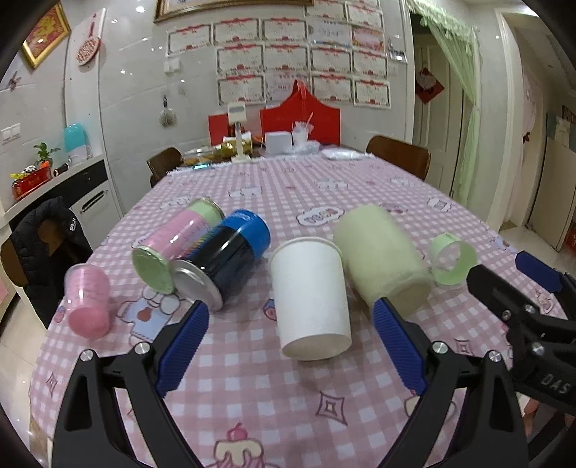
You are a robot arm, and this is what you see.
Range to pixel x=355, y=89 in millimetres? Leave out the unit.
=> 1100
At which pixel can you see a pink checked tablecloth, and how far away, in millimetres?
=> x=252, y=389, 143 millimetres
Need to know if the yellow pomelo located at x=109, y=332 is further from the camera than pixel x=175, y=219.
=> Not in the image
